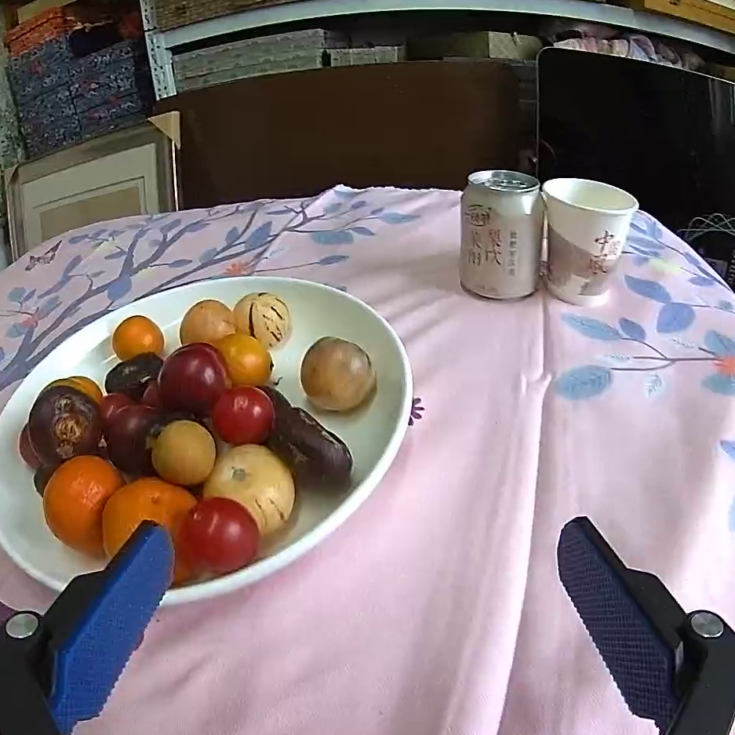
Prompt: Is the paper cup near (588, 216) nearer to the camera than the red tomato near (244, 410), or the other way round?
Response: The red tomato.

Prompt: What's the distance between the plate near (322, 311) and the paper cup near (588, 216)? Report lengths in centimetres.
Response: 19.4cm.

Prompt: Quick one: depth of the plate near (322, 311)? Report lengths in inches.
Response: 12.6in.

